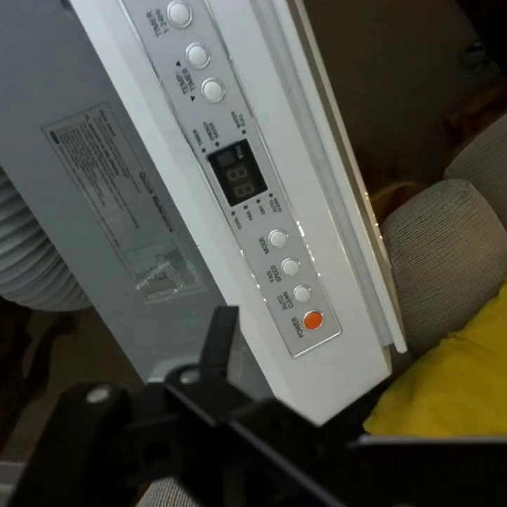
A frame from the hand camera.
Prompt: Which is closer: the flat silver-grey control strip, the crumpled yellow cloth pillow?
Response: flat silver-grey control strip

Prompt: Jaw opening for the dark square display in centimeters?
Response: 3.0

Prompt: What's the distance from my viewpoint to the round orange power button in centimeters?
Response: 41.1

